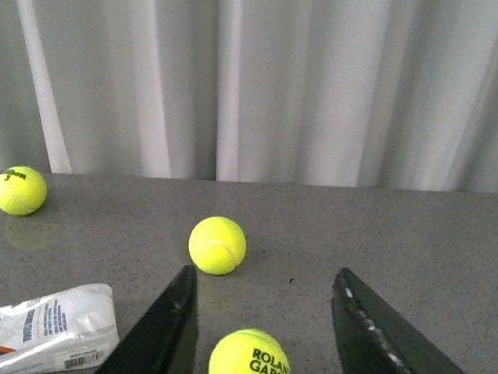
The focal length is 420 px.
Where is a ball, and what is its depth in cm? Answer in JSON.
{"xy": [249, 369], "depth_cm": 32.5}
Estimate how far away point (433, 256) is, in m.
0.54
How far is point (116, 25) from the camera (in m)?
0.60
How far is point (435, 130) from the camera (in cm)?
64.5
